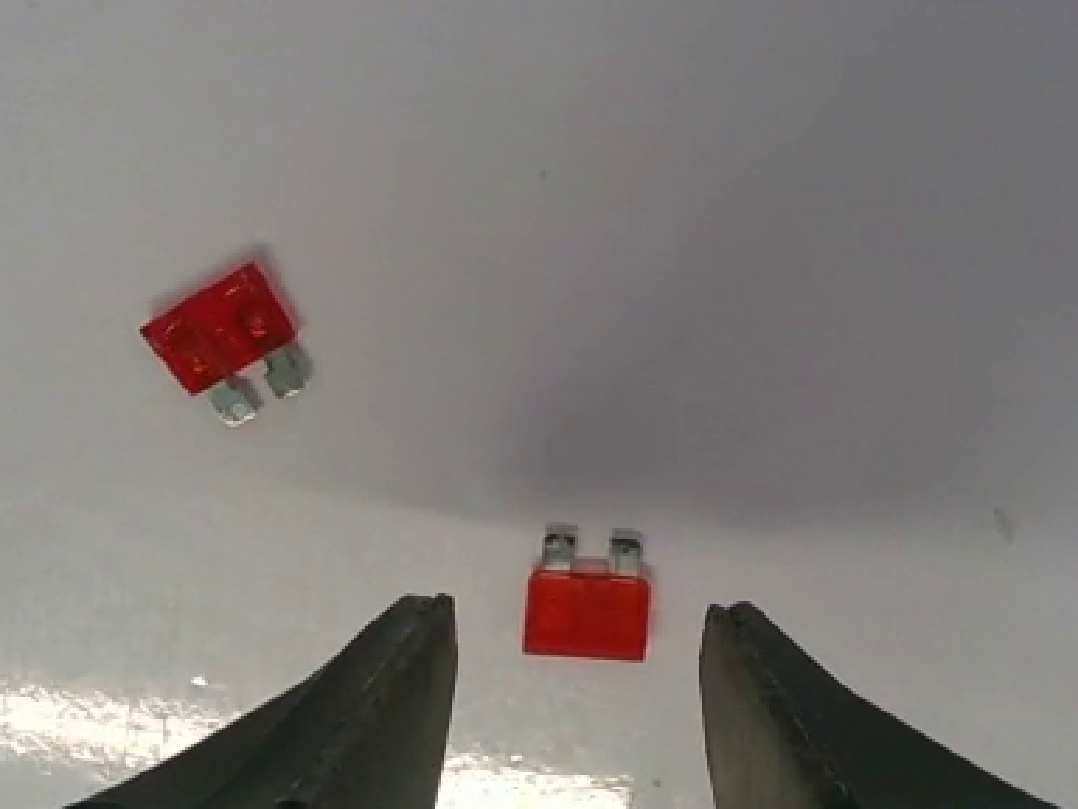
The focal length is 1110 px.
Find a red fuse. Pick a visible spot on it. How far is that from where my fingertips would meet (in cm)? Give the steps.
Where the fingertips would meet: at (555, 623), depth ≈ 14.9 cm
Red fuse: at (585, 602), depth ≈ 16.9 cm
Ahead = object depth - fingertip depth = 16.9 - 14.9 = 2.0 cm
Right of the fingertips ≈ 0.4 cm
Down from the fingertips ≈ -0.1 cm
Total distance = sqrt(ahead^2 + right^2 + down^2) = sqrt(2.0^2 + 0.4^2 + (-0.1)^2) = 2.0 cm
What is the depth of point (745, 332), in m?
0.161
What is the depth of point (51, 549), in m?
0.169
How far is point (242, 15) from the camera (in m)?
0.147
